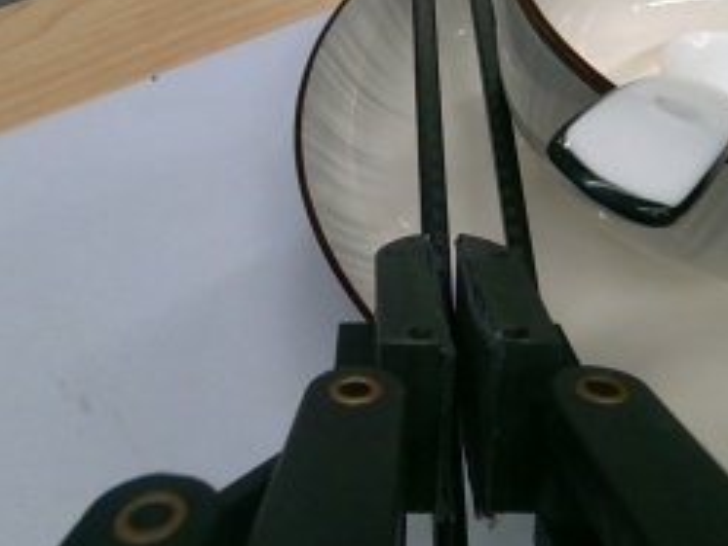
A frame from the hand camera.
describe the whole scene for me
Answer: A black gripper reaches over a pale plate with a dark brown rim, and two thin black sticks extend across the plate. A matching bowl is at the upper right, with a white, dark-edged object that looks like a spoon handle over its rim. The plate sits on a plain whitish surface, with light wood visible at the top left.
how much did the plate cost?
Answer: Can't tell from the photo.
State how much farther from the camera the white saucer at [387, 91] is than point [419, 91]. Answer in a sentence.
Answer: The depth gap between point [419, 91] and the farther white saucer at [387, 91] is 43 mm.
Of point [36, 427] and point [396, 316], which sits deeper in the scene? Answer in a sentence.
Answer: Of point [36, 427] and point [396, 316], the camera is farther from point [36, 427].
how far behind the white spoon at [650, 153], depth-wise, is point [296, 334]? Answer in a sentence.
Answer: Behind the white spoon at [650, 153], at a greater camera distance, sits point [296, 334], by 85 mm.
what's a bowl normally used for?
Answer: It's normally used to hold food such as soup, rice or cereal.
